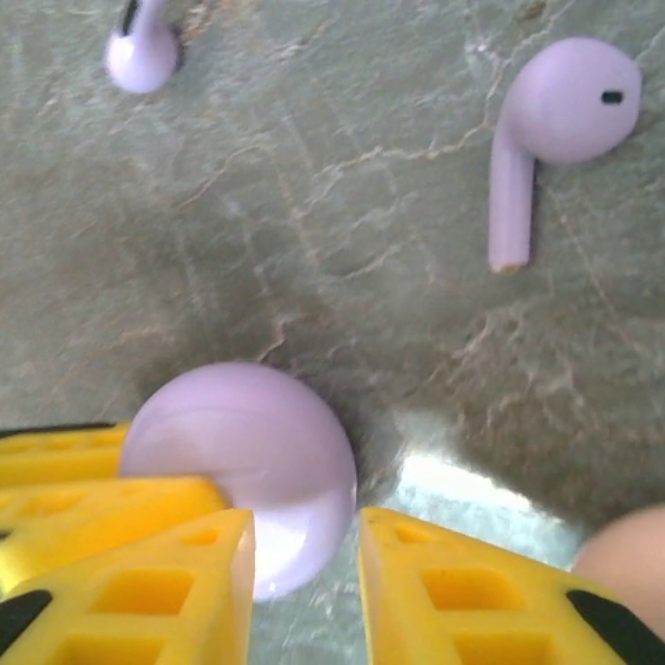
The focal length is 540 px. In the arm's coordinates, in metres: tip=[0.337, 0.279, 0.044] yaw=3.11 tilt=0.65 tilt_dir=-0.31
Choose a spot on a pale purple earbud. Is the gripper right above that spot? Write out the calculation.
Pale purple earbud: at (571, 104)
Going straight down, the gripper lands at: (353, 491)
Error right in the picture: about 0.031 m
Error up in the picture: about 0.068 m
Picture right, in the arm's axes = (cos(yaw), sin(yaw)) = (cos(3.11), sin(3.11)) = (-1.000, 0.032)
Picture up, in the arm's axes = (-sin(yaw), cos(yaw)) = (-0.032, -1.000)
Move = error right * picture right + error up * picture up = 0.031 * (-1.000, 0.032) + 0.068 * (-0.032, -1.000) = (-0.033, -0.067) m
Goal = tip + move = (0.337, 0.279) + (-0.033, -0.067) = (0.304, 0.212) m
Length of the move = sqrt((-0.033)^2 + (-0.067)^2) = 0.075 m
Lined up (within 0.02 m)? 0.075 >= 0.02, so no
